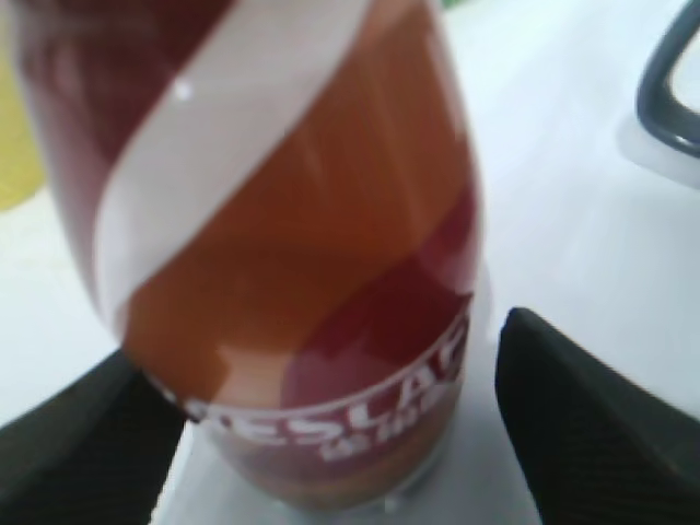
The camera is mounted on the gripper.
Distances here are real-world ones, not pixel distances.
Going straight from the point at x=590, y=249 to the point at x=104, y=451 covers 15.9 cm.
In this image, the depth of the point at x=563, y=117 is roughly 22.6 cm.
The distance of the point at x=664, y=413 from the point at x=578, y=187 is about 13.6 cm.
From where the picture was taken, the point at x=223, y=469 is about 15.6 cm away.
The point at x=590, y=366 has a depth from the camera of 9.3 cm.
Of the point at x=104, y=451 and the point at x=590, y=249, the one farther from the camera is the point at x=590, y=249.
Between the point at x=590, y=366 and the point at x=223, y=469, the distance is 10.9 cm.
